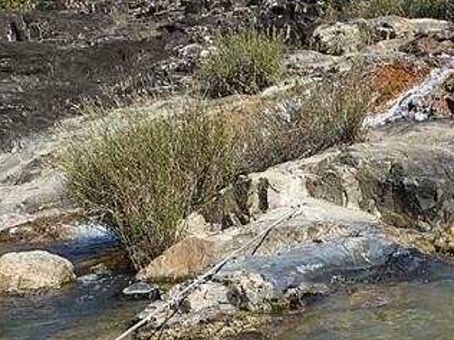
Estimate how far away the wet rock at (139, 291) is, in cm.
662.9
